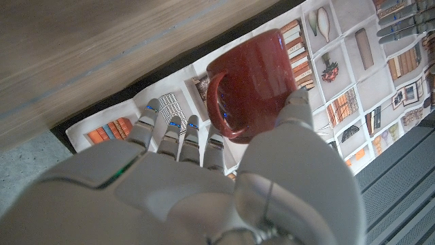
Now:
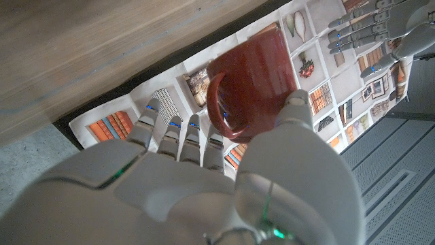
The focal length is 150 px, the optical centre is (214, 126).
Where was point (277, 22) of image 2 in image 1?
[299, 19]
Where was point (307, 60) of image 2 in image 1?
[331, 63]
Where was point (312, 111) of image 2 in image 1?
[335, 119]
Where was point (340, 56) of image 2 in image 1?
[369, 58]
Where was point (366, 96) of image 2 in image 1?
[396, 103]
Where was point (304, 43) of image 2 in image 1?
[328, 43]
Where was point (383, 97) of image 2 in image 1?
[417, 104]
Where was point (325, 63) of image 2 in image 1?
[351, 66]
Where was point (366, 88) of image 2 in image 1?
[396, 94]
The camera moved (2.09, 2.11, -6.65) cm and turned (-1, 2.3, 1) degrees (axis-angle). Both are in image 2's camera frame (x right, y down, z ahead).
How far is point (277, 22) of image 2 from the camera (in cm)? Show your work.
Same point in image 1: (299, 19)
Lens distortion: small, but non-square pixels can throw off triangulation
Depth by eye: about 63.6 cm
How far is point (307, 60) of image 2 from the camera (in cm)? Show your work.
Same point in image 1: (331, 63)
Lens distortion: small, but non-square pixels can throw off triangulation
Depth by eye: about 72.8 cm
